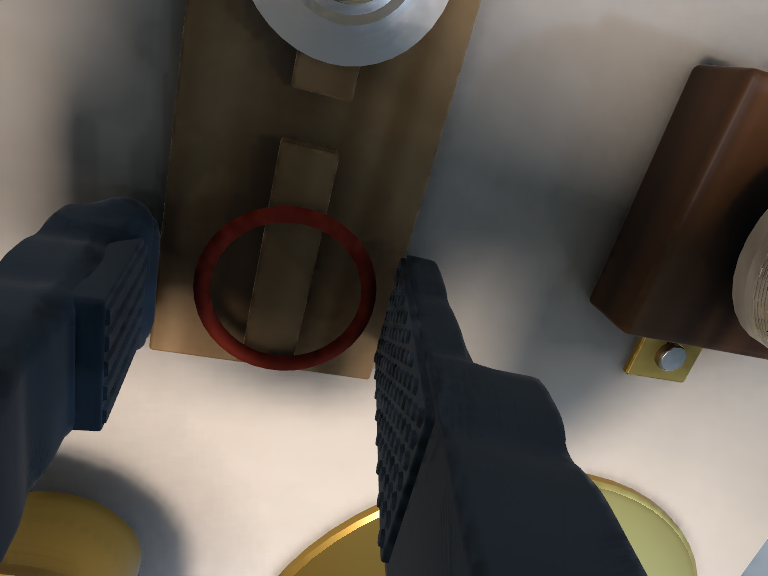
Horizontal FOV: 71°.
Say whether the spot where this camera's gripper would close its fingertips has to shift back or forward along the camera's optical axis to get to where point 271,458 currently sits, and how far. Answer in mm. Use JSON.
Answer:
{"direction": "forward", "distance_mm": 33}

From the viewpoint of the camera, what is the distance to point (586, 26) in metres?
0.135

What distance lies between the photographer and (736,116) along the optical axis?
128 mm

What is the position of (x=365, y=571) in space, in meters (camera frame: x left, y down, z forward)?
(0.007, 0.106, 0.201)

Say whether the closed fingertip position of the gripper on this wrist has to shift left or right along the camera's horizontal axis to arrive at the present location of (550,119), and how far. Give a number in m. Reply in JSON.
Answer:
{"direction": "right", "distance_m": 0.044}

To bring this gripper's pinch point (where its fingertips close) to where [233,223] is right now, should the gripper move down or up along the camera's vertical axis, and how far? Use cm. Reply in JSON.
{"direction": "up", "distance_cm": 2.0}

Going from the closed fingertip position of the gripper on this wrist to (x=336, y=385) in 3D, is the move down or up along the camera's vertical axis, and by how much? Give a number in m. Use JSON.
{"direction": "down", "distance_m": 0.025}

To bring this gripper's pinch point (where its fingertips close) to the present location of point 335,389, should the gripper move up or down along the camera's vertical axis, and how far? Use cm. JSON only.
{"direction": "down", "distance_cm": 2.7}

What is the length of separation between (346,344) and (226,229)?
0.043 metres

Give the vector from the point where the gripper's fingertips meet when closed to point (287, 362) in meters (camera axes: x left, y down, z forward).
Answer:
(0.026, 0.015, -0.001)

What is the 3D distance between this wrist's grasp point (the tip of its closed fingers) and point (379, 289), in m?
0.009

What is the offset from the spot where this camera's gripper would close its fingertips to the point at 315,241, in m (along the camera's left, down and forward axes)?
(0.017, -0.017, -0.010)

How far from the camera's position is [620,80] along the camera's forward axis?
0.466 ft

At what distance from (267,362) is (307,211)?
4.3cm

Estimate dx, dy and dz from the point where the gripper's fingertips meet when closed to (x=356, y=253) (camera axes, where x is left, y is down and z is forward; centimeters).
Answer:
(0.7, -1.4, -1.1)

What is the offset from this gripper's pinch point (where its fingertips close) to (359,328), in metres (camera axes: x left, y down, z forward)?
(0.007, 0.005, -0.002)

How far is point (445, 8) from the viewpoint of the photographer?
0.407ft

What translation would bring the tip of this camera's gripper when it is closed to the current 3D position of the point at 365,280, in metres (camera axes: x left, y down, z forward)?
(0.005, -0.007, -0.008)

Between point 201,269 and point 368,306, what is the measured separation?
1.67 inches

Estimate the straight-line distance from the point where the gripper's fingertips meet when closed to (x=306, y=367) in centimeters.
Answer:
2.7
